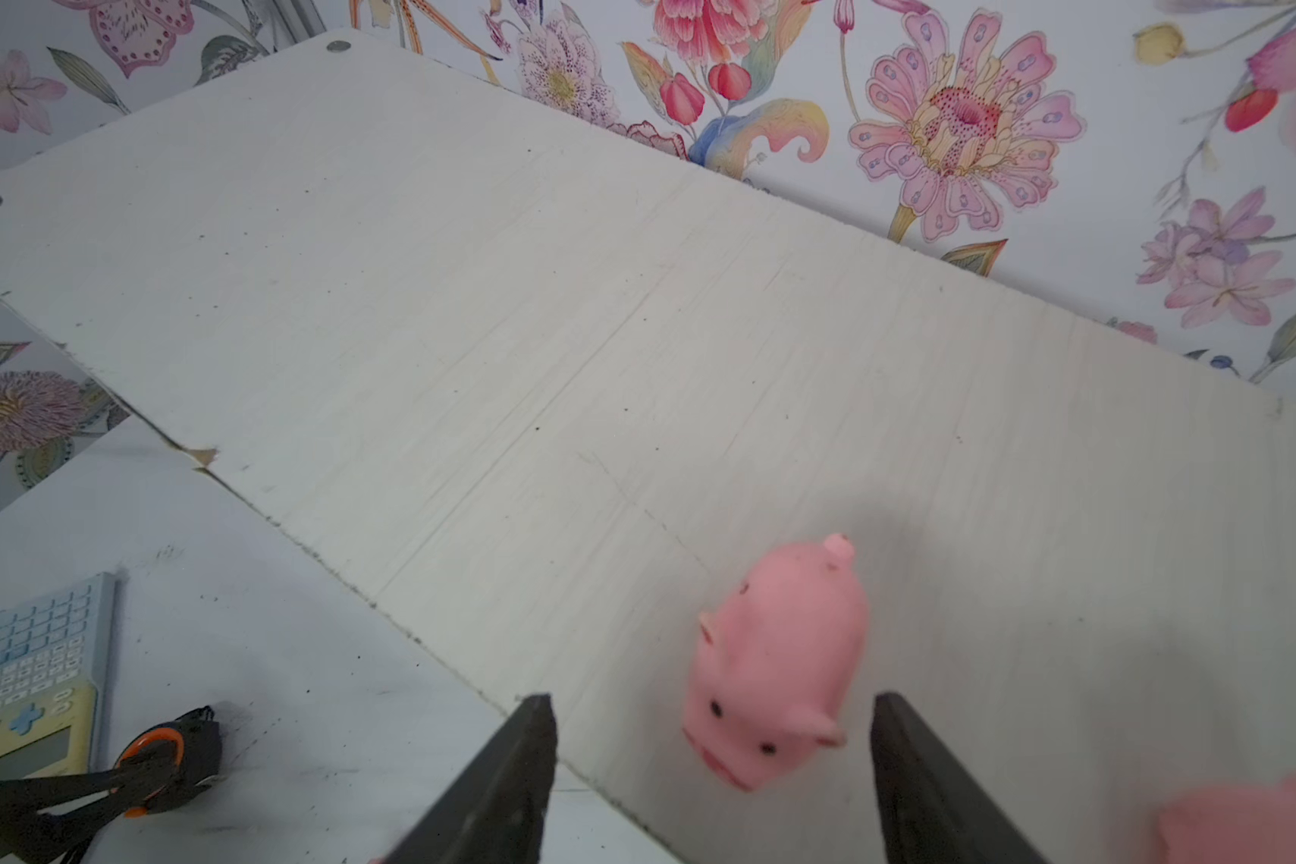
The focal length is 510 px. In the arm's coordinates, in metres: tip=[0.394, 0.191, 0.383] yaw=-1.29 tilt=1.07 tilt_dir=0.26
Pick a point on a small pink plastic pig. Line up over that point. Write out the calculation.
Small pink plastic pig: pixel (781, 642)
Where the gripper would land: (703, 722)
Gap right in the image ≈ 0.015 m
Gap up in the image ≈ 0.012 m
Image right, in the arm's axes = (cos(yaw), sin(yaw)) = (cos(-1.29), sin(-1.29)) = (0.277, -0.961)
Image up, in the arm's axes = (-sin(yaw), cos(yaw)) = (0.961, 0.277)
Move = gap right × image right + gap up × image up = 0.015 × (0.277, -0.961) + 0.012 × (0.961, 0.277) = (0.016, -0.011) m
Goal = tip + move = (0.394, 0.191) + (0.016, -0.011) = (0.410, 0.180) m
Length of the move = √(0.016² + (-0.011)²) = 0.019 m
Already lined up (within 0.02 m)? 0.019 < 0.02, so yes
